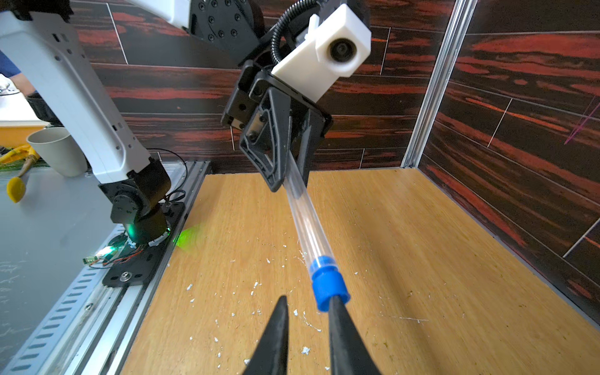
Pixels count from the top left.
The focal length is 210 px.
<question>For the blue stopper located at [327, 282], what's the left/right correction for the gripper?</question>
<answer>Relative to the jaws, the side-to-side position of the blue stopper located at [327, 282] is 11 mm right.</answer>
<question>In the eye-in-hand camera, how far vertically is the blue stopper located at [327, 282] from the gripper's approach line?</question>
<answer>Viewed through the wrist-mounted camera, the blue stopper located at [327, 282] is displaced vertically from the gripper's boresight by 6 mm up.</answer>
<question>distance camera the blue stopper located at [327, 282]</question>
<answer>Relative to the camera, the blue stopper located at [327, 282] sits at a depth of 98 mm.</answer>
